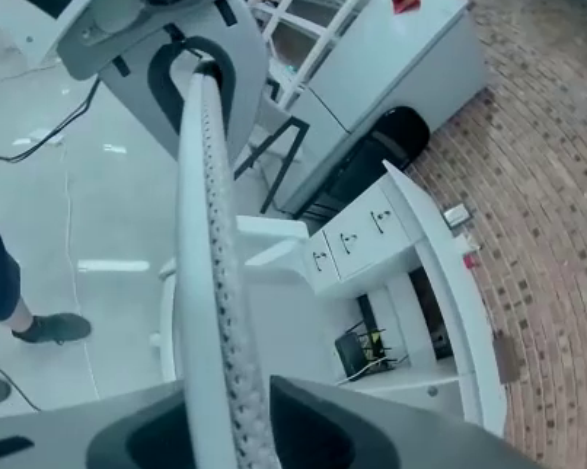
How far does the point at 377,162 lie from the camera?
4.023 ft

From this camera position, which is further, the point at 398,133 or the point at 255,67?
the point at 398,133

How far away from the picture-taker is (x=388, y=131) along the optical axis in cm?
107.6

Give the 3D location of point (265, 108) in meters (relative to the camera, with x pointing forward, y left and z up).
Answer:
(0.836, 0.092, 0.504)

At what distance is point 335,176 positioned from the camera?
1.229 metres

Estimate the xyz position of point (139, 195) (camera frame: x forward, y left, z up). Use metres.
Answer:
(0.913, 0.739, 0.217)

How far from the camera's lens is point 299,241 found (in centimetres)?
62.7

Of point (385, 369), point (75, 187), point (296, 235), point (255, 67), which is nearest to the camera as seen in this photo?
point (255, 67)

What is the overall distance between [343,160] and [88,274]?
1.304 meters

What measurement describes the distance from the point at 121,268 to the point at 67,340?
1.123 feet

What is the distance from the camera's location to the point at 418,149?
1218 mm

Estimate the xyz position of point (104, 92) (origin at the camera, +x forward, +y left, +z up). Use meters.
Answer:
(1.180, 1.347, 1.180)

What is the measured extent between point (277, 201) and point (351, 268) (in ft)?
2.205

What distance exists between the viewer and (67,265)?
55.1cm

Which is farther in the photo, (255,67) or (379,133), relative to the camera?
(379,133)

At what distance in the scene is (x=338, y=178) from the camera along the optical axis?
48.56 inches

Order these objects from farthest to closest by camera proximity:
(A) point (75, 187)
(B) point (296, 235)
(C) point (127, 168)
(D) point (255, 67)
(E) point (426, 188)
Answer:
(E) point (426, 188) > (C) point (127, 168) > (A) point (75, 187) > (B) point (296, 235) > (D) point (255, 67)

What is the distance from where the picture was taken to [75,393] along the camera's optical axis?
35.6cm

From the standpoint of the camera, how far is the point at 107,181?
2.768 feet

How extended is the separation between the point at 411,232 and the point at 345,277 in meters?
0.359

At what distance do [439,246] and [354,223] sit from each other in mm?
381

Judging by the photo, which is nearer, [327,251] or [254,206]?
[327,251]

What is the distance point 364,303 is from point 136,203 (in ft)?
4.914
